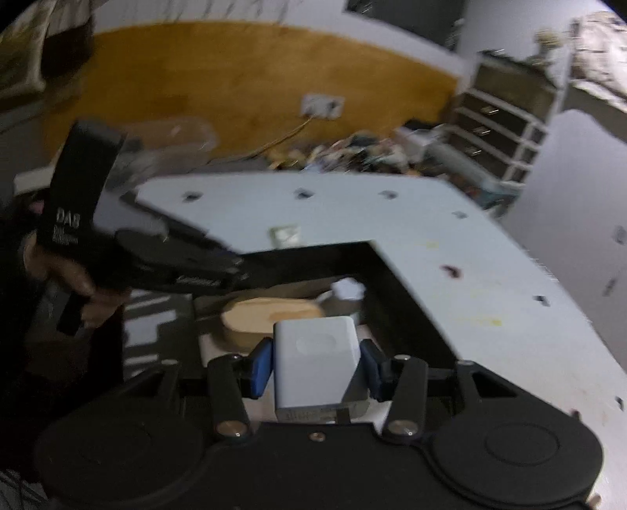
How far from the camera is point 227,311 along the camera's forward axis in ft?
0.792

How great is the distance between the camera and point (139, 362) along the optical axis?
0.208m

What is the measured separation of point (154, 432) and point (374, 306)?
0.814 ft

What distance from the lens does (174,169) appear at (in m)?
0.593

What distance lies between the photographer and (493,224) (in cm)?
56.1

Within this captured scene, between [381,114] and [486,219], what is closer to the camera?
[486,219]

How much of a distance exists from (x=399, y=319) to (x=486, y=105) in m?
1.023

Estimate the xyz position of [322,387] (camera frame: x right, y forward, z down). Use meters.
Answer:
(0.001, 0.110, 0.046)

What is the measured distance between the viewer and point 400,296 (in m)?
0.248

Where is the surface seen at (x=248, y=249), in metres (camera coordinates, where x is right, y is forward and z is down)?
(-0.084, 0.336, -0.027)

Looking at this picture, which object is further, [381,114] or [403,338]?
[381,114]

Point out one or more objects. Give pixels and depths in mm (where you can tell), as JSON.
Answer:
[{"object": "white charger block", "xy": [316, 365], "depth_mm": 117}, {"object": "wooden disc", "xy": [270, 315]}]

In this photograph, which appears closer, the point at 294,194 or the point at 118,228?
the point at 118,228

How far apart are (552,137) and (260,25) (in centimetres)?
113.9

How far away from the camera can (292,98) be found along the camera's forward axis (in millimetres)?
942

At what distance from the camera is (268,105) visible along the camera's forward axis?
93.0cm

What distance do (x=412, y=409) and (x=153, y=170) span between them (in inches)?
27.68

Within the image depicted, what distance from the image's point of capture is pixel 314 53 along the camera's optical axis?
841 mm
